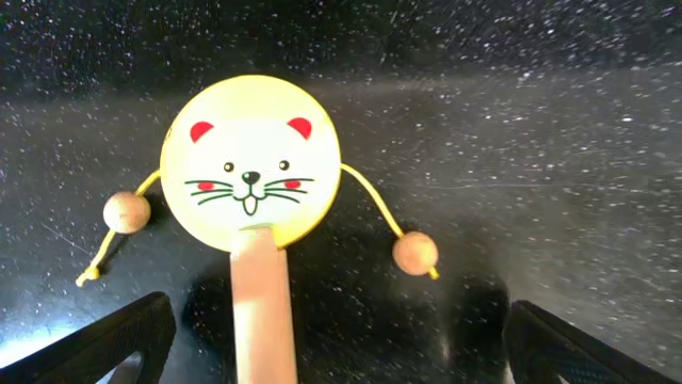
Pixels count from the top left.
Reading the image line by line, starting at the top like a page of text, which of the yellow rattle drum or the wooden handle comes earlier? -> the yellow rattle drum
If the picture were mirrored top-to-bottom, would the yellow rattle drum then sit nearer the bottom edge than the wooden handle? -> yes
